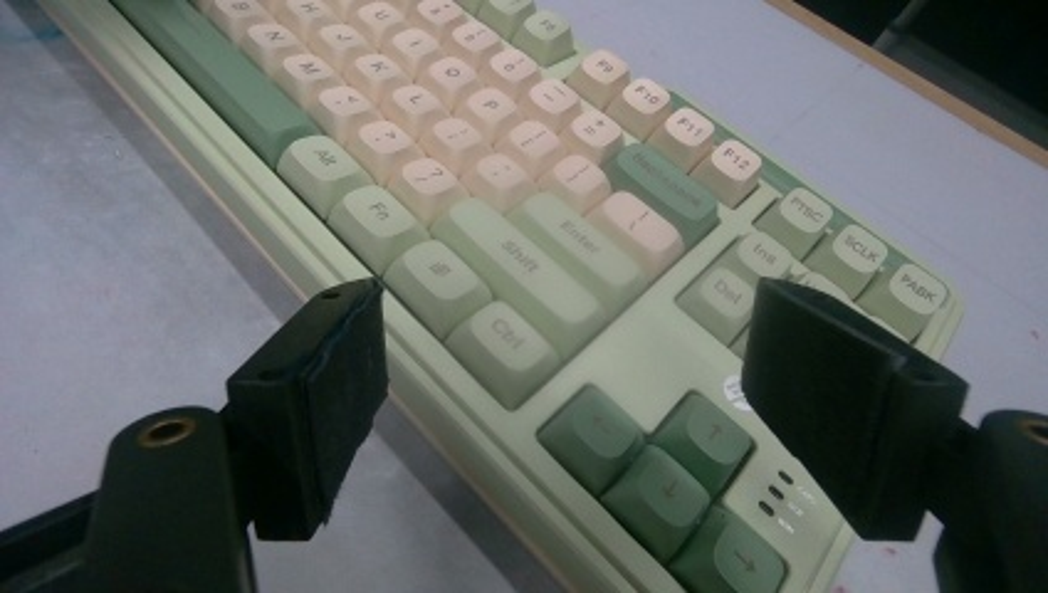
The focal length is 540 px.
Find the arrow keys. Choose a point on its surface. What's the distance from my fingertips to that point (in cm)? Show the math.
Where the fingertips would meet: at (565, 327), depth ≈ 11.2 cm
Arrow keys: at (656, 460), depth ≈ 11.5 cm
Forward = object depth - fingertip depth = 11.5 - 11.2 = 0.3 cm
Right of the fingertips ≈ 2.0 cm
Down from the fingertips ≈ 2.9 cm
Straight-line distance = √(forward² + right² + down²) = √(0.3² + 2.0² + 2.9²) = 3.5 cm
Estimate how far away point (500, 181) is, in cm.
15.2
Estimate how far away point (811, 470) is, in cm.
8.1
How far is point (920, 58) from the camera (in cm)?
131.0
